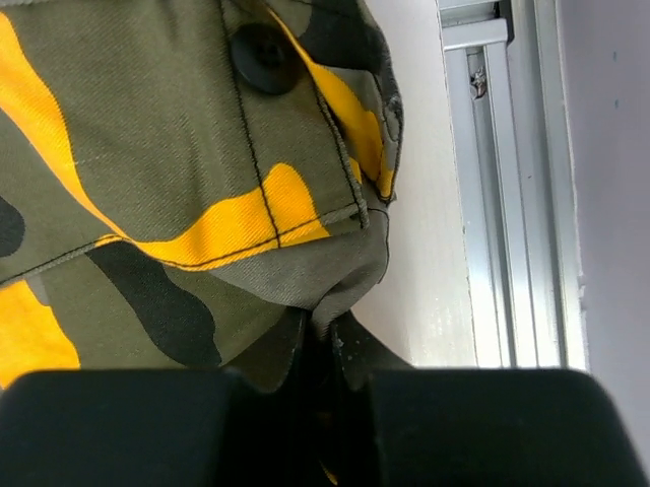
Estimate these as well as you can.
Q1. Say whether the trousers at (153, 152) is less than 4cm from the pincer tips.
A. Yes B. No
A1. B

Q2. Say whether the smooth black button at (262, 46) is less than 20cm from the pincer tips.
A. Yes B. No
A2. A

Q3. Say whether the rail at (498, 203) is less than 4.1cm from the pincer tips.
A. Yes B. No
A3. B

